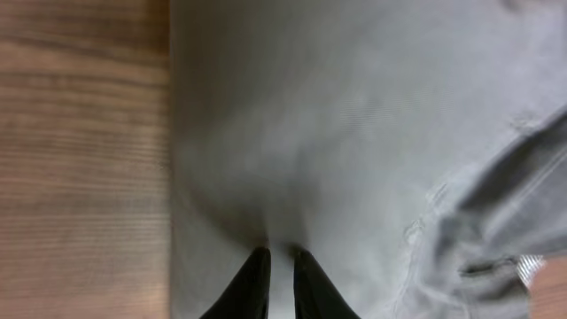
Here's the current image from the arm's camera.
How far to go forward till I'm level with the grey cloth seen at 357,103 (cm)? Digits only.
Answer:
7.8
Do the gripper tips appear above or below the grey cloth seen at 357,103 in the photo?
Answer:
below
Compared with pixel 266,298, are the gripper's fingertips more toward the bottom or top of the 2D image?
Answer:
top
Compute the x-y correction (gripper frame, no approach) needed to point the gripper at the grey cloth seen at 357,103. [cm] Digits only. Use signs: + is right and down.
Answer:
[+3.9, -3.3]
